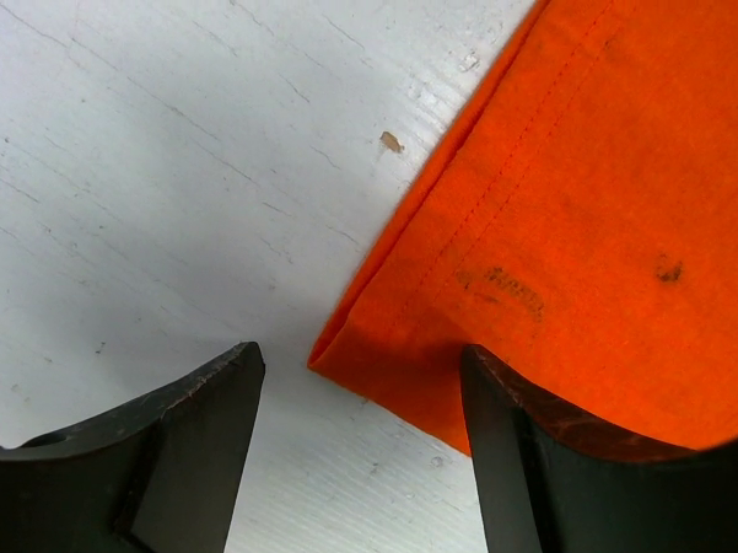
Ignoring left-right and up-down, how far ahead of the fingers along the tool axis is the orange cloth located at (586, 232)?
0.9 in
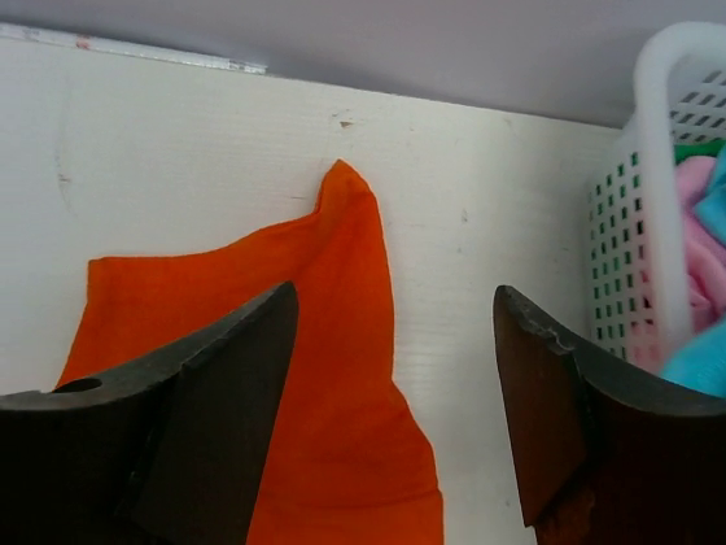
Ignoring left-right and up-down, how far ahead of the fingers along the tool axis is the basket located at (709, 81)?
4.9 in
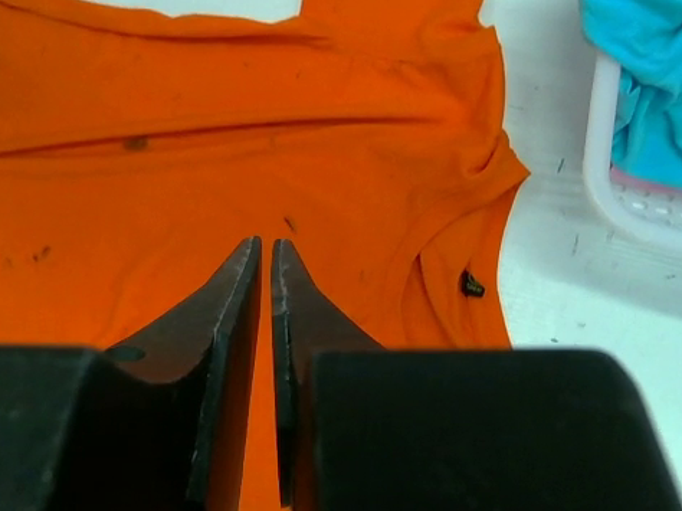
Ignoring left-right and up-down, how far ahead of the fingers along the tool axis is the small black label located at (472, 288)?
4.4 in
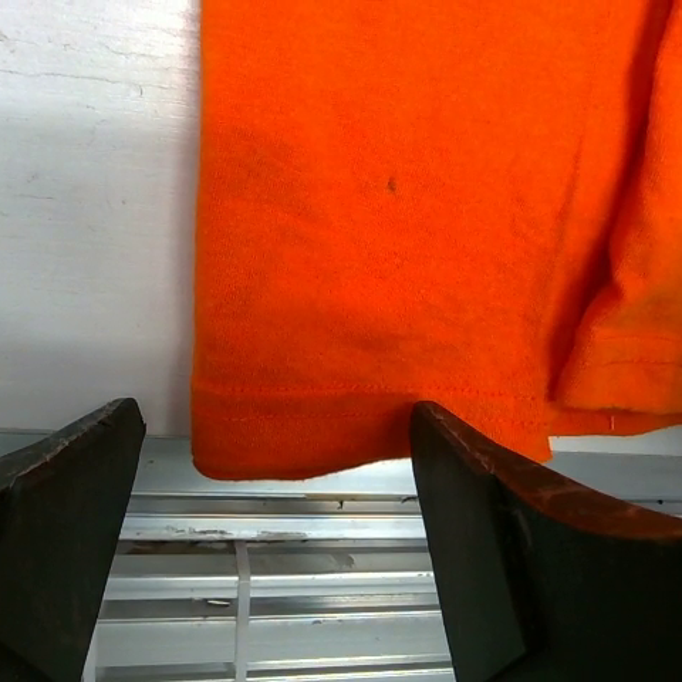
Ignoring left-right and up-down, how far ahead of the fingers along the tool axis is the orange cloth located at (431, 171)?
1.4 in
